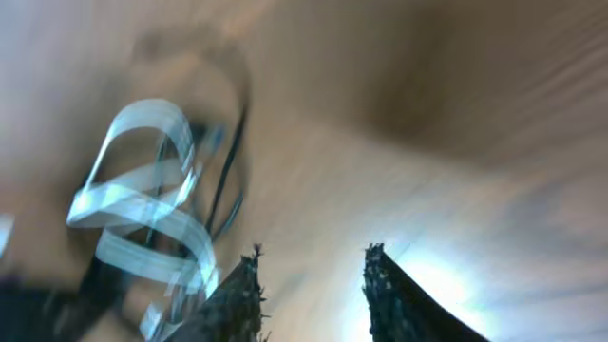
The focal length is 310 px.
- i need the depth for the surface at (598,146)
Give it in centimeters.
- around 14.5 cm
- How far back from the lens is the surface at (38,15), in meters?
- around 0.344 m
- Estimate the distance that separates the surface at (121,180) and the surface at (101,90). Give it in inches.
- around 3.6 in
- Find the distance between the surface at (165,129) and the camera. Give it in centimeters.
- around 26.7 cm
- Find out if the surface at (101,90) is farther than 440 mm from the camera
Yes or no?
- no
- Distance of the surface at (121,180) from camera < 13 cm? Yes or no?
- no
